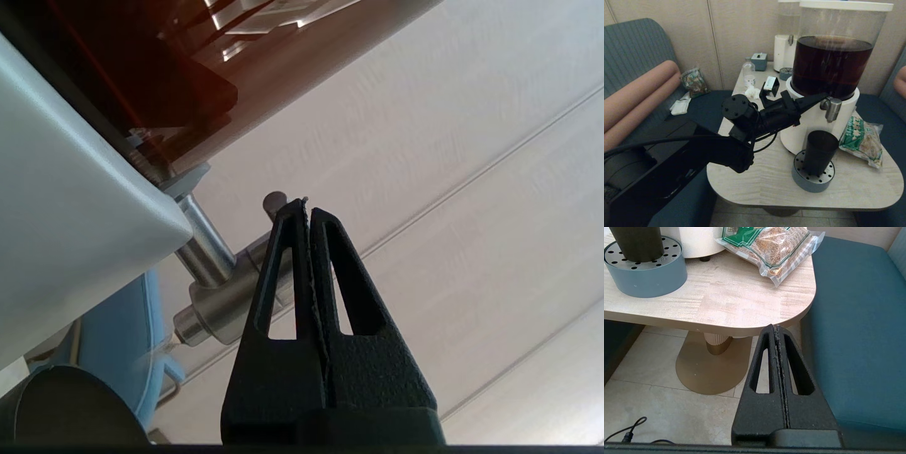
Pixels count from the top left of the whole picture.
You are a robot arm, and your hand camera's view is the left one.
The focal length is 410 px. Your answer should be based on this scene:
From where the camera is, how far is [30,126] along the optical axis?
0.204 ft

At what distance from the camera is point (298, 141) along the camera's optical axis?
3.072 feet

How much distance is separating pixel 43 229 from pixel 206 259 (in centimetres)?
6.9

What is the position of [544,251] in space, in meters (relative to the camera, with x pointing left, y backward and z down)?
(-0.590, -1.052, 0.058)

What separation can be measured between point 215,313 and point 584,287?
1.190 meters

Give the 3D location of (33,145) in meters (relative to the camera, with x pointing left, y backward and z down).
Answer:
(0.045, -0.065, -0.014)

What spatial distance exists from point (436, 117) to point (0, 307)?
1.000m

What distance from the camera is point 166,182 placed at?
120 mm

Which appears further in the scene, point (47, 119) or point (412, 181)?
point (412, 181)

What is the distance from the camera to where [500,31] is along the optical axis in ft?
3.193

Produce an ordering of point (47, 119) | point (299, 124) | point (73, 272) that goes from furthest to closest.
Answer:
1. point (299, 124)
2. point (73, 272)
3. point (47, 119)

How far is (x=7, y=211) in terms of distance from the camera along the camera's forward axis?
70mm

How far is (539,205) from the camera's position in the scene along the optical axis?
40.82 inches

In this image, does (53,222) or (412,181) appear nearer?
(53,222)

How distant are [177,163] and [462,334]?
3.479ft

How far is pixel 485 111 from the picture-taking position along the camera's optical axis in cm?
99.0

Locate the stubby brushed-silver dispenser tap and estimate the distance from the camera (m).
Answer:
(215, 303), 0.149 m

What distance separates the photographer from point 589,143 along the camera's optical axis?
40.84 inches
